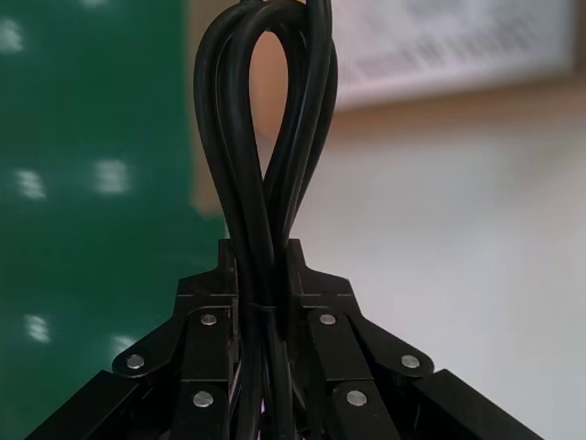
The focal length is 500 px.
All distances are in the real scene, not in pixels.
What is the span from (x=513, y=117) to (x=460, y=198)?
0.049 m

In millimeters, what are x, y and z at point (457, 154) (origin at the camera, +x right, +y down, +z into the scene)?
(89, -35, 287)

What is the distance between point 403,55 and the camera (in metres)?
0.296

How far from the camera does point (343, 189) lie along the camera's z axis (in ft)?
1.083

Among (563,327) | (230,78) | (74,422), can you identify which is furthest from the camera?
(563,327)

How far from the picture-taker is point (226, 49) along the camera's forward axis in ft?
0.460

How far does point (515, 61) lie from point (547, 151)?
0.048m

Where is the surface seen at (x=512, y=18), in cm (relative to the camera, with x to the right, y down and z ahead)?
(10.8, -9.9, 26.5)

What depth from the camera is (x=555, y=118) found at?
0.260m

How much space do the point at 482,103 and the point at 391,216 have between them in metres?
0.080

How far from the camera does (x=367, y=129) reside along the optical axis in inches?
12.37

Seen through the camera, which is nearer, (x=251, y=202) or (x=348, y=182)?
(x=251, y=202)

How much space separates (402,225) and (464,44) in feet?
0.341

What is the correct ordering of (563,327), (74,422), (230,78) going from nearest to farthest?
(74,422) → (230,78) → (563,327)

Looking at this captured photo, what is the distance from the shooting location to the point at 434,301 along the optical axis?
30.0cm

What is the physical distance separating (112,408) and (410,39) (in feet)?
0.870

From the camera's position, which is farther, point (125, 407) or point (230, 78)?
point (230, 78)

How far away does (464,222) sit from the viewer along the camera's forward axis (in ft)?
0.948

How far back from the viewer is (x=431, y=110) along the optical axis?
0.291 metres

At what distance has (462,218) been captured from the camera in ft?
0.952

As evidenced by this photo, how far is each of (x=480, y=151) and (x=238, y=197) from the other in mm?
180

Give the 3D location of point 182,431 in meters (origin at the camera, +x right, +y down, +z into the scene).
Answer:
(-0.019, 0.036, 0.082)
